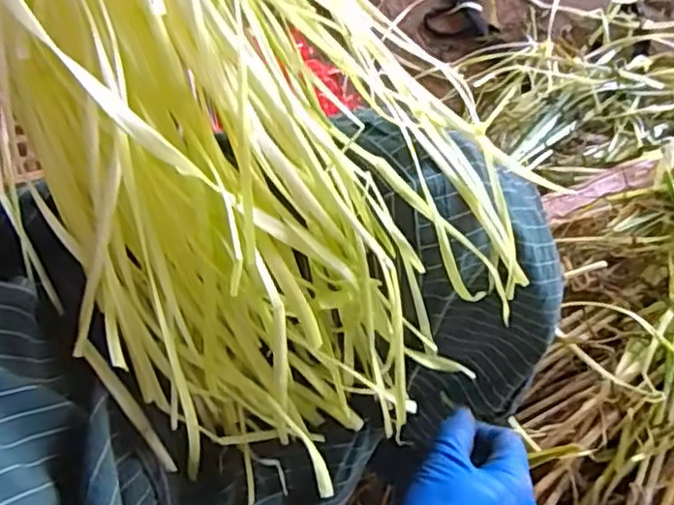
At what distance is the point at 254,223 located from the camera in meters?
0.319

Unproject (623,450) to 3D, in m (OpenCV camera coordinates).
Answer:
(0.224, 0.155, 0.526)

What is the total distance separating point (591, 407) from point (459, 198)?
284 mm

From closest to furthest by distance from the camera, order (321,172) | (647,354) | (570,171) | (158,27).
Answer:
(158,27) → (321,172) → (647,354) → (570,171)

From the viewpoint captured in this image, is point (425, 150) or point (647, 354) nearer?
point (425, 150)

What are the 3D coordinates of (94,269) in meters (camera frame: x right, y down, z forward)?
(-0.114, 0.008, 0.320)

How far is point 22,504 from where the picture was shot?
0.262 m

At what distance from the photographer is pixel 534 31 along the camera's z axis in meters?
0.915

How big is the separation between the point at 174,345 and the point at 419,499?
14.8 cm

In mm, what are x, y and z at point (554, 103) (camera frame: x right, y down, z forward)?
(266, -181, 836)

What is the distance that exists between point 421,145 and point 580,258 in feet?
1.066

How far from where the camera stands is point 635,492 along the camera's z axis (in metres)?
0.509

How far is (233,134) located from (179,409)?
0.453 feet

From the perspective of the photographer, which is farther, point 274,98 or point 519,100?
point 519,100

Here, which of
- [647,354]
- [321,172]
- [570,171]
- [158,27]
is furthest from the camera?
[570,171]

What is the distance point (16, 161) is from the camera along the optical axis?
371 millimetres

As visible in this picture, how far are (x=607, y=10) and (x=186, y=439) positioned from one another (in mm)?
834

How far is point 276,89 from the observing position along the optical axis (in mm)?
320

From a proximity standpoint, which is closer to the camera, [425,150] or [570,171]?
[425,150]

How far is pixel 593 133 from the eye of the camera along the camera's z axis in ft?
2.735

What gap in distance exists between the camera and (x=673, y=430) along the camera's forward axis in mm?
513

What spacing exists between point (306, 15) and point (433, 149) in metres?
0.093

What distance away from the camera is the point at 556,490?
1.725 ft
